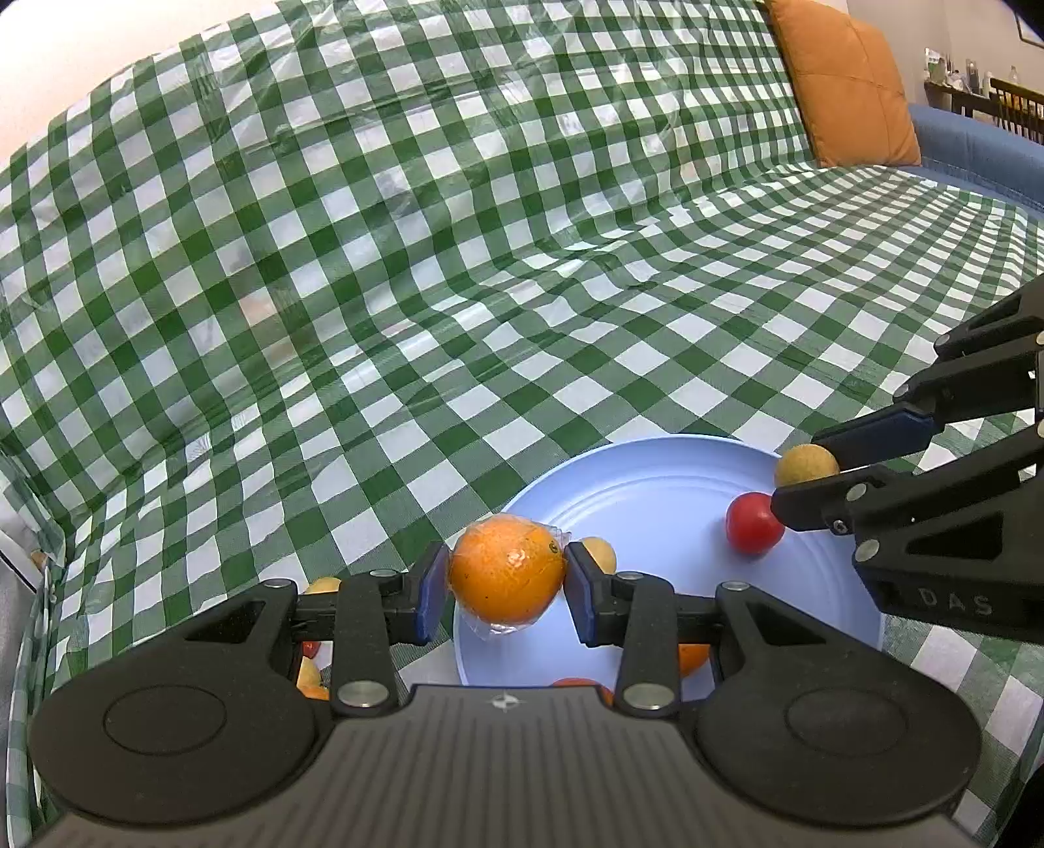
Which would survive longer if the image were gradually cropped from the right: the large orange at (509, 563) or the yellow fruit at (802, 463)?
The large orange
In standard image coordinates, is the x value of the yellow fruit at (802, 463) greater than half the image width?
Yes
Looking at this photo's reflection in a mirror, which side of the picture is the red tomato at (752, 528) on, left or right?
Left
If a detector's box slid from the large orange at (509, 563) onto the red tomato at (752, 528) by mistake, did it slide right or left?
Right
